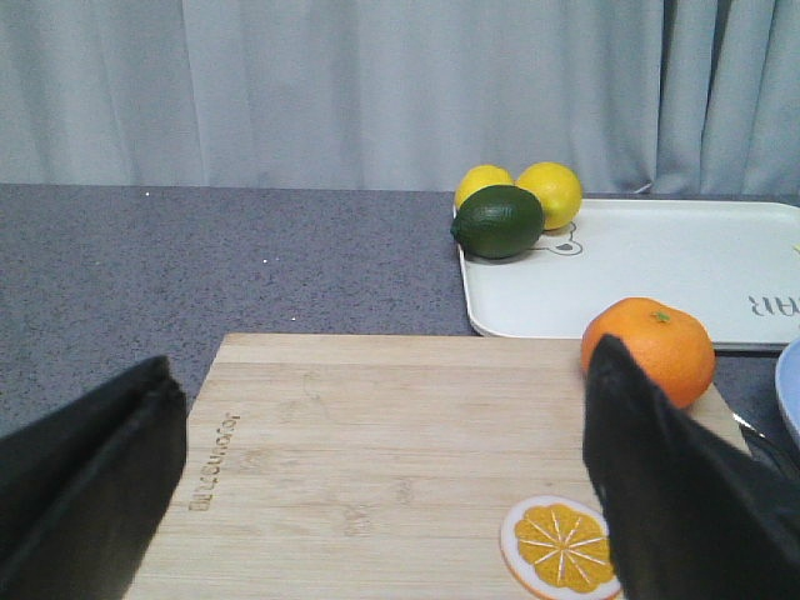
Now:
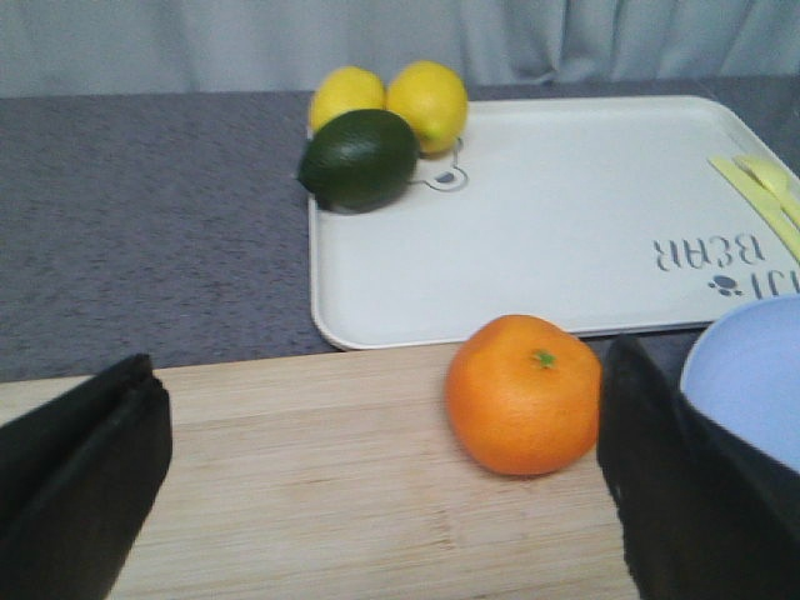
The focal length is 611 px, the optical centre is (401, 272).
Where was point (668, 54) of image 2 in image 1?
[749, 173]
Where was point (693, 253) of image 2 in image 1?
[784, 306]
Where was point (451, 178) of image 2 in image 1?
[569, 247]
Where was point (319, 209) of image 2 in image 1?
[466, 258]
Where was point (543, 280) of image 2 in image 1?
hidden
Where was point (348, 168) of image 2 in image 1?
[492, 222]
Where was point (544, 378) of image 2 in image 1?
[662, 326]
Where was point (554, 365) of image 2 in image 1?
[669, 320]
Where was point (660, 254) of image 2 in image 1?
[755, 304]
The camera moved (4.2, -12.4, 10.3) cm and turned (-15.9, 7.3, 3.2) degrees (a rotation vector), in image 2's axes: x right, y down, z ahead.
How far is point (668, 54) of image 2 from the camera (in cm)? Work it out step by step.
Match in image 1: (749, 173)
Lens distortion: small
Corrected for the turn = (749, 173) rotated by (15.9, -7.3, -3.2) degrees = (667, -20)
Disparity in y = -20 - 54 = -74 px
Pixels from centre = -20 - 272 = -292 px
Depth = (focal length * move down - pixels from centre * move ahead) / disparity = (611 * (-12.4) - (-292) * 10.3) / (-74) = (-7576.4 - (-3007.6)) / (-74) = -4568.8 / (-74) = 61.7 cm
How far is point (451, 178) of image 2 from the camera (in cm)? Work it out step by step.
Match in image 1: (569, 247)
Lens distortion: small
Corrected for the turn = (569, 247) rotated by (15.9, -7.3, -3.2) degrees = (487, 66)
Disparity in y = 66 - 178 = -112 px
Pixels from centre = 66 - 272 = -206 px
Depth = (focal length * move down - pixels from centre * move ahead) / disparity = (611 * (-12.4) - (-206) * 10.3) / (-112) = (-7576.4 - (-2121.8)) / (-112) = -5454.6 / (-112) = 48.7 cm
